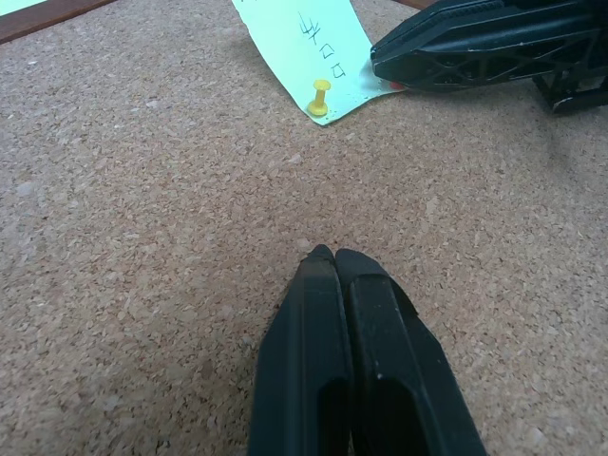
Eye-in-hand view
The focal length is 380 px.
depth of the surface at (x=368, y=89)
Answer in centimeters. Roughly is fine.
16 centimeters
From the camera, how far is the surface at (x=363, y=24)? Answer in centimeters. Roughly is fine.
20 centimeters
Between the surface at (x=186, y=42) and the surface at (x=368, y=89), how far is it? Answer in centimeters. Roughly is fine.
9 centimeters
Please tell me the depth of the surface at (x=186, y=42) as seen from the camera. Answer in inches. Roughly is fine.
7 inches
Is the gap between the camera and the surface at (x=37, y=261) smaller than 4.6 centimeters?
no
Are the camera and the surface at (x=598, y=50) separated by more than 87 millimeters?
yes
